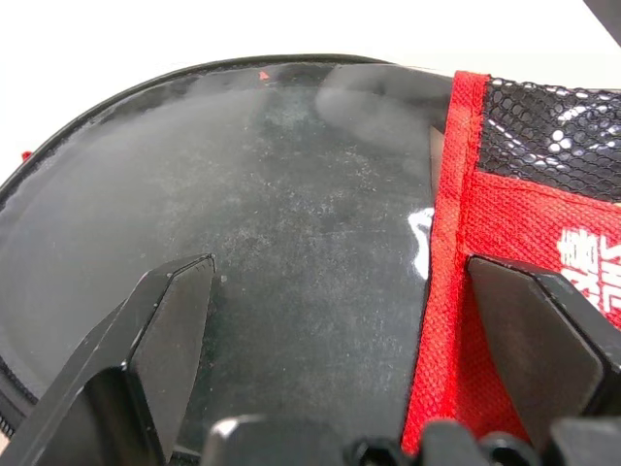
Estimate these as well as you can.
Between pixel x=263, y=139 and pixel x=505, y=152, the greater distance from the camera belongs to pixel x=263, y=139.
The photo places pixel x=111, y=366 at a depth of 60 mm.
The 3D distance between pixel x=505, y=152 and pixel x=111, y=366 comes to 127 mm.
